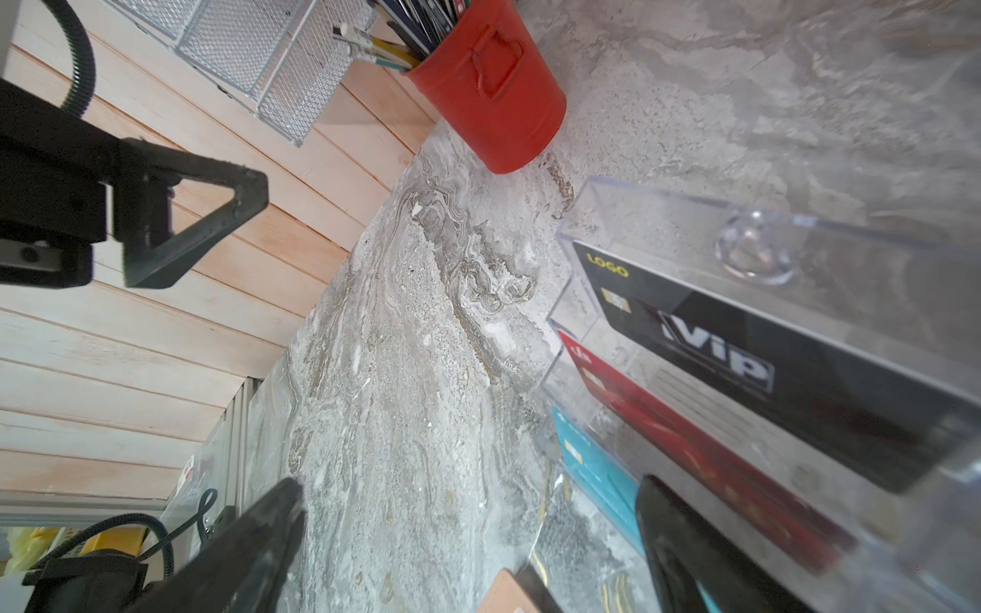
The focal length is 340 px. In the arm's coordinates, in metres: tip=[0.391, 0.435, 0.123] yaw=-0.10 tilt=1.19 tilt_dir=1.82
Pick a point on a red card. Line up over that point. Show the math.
Red card: pixel (812, 539)
Where the gripper would land: (611, 520)
Gap right in the picture ≈ 0.067 m
Gap up in the picture ≈ -0.007 m
Picture right, in the arm's axes = (cos(yaw), sin(yaw)) = (cos(-0.10), sin(-0.10)) = (0.995, -0.100)
Picture up, in the arm's axes = (-sin(yaw), cos(yaw)) = (0.100, 0.995)
Move = gap right · picture right + gap up · picture up = 0.067 · (0.995, -0.100) + (-0.007) · (0.100, 0.995) = (0.066, -0.014) m
New position = tip + move = (0.391, 0.435) + (0.066, -0.014) = (0.457, 0.421) m
Distance to move = √(0.066² + (-0.014)²) = 0.067 m
Lined up before the move (within 0.02 m)? 0.067 ≥ 0.02, so no
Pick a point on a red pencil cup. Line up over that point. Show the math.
Red pencil cup: pixel (485, 77)
Where the gripper would land: (611, 520)
Gap right in the picture ≈ -0.006 m
Gap up in the picture ≈ 0.262 m
Picture right, in the arm's axes = (cos(yaw), sin(yaw)) = (cos(-0.10), sin(-0.10)) = (0.995, -0.100)
Picture up, in the arm's axes = (-sin(yaw), cos(yaw)) = (0.100, 0.995)
Move = gap right · picture right + gap up · picture up = -0.006 · (0.995, -0.100) + 0.262 · (0.100, 0.995) = (0.020, 0.261) m
New position = tip + move = (0.391, 0.435) + (0.020, 0.261) = (0.411, 0.696) m
Distance to move = √(0.020² + 0.261²) = 0.262 m
Lined up before the move (within 0.02 m)? 0.262 ≥ 0.02, so no
